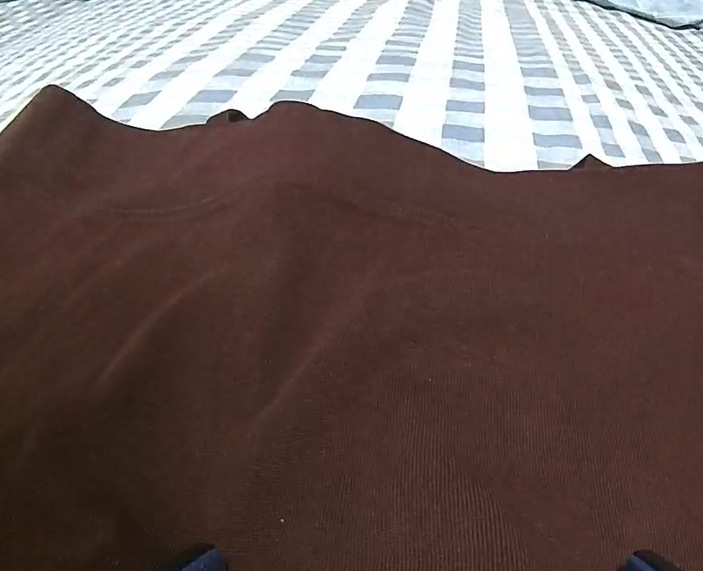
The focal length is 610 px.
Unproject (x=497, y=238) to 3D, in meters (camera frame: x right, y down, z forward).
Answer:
(0.063, -0.022, 0.266)

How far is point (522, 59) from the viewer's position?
0.54 meters

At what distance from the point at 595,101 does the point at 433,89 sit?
0.435 feet

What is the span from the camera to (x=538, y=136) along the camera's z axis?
0.39 meters

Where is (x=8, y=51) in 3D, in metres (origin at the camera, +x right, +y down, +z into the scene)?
(-0.478, -0.350, 0.716)

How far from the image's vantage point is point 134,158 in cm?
33.0

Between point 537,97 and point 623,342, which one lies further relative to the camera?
point 537,97

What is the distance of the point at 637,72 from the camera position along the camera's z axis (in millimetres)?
546

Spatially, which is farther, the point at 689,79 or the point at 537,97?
the point at 689,79

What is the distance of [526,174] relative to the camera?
32.5 cm

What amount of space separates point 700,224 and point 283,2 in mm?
636

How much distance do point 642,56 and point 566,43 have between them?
0.298ft

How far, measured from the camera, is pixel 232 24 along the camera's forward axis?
64.3cm

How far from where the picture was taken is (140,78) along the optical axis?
0.50 m

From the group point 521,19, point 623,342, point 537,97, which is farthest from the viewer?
point 521,19

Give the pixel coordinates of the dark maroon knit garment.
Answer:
(417, 339)

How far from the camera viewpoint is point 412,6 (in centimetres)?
70.8

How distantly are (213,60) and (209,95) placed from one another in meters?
0.10
